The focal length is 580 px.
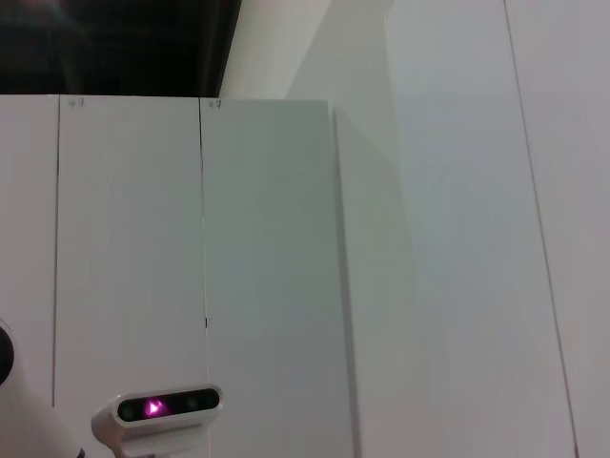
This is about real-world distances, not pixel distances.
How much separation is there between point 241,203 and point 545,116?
2.921 feet

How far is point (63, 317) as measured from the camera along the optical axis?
1.40 m

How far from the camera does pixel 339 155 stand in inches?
58.78

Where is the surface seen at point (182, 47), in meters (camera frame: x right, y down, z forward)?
(-0.791, -1.128, 3.564)

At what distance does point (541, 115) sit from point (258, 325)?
2.961 ft

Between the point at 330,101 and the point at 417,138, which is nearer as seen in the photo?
the point at 417,138

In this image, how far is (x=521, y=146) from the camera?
2.610 feet

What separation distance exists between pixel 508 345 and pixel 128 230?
974 millimetres

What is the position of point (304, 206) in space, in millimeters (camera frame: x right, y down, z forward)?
(-18, -64, 1511)

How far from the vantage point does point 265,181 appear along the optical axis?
4.956 ft

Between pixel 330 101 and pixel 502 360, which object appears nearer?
pixel 502 360

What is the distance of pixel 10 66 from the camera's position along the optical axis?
12.829 feet

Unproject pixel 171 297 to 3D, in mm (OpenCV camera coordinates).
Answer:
(-348, 164, 1435)

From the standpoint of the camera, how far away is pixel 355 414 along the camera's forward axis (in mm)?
1441

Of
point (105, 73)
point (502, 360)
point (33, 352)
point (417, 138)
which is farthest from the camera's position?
point (105, 73)

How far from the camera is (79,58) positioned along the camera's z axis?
146.36 inches

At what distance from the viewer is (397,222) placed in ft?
3.85

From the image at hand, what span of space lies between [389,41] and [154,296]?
812 millimetres

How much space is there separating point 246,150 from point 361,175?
0.34 metres

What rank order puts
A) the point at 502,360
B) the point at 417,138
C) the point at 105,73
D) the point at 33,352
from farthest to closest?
the point at 105,73 → the point at 33,352 → the point at 417,138 → the point at 502,360

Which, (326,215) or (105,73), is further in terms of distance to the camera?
(105,73)

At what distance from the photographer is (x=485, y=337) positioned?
2.933 feet

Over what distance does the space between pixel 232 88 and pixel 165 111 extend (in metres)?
1.43
